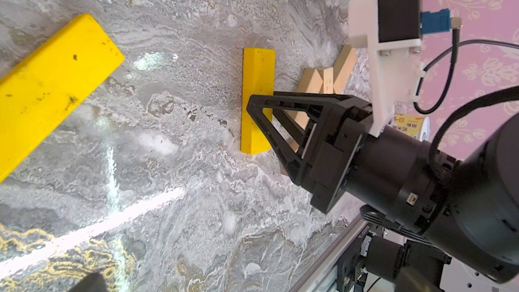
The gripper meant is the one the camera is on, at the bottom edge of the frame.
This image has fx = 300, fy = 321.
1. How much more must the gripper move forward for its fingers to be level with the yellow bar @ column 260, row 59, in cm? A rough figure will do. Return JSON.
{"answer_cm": 20}
